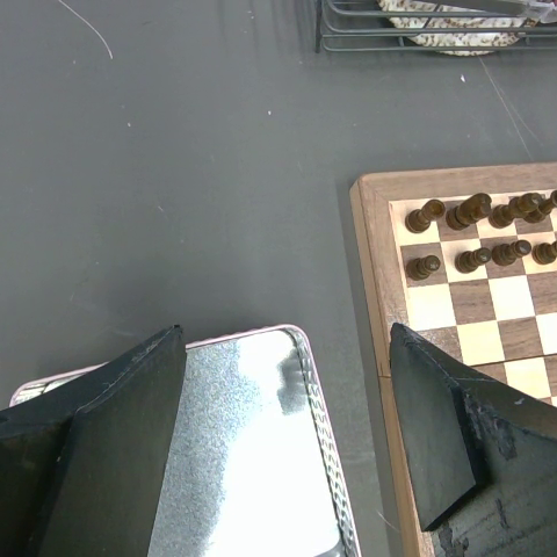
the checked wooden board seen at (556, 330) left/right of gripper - Right.
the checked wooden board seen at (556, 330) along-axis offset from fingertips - 99mm.
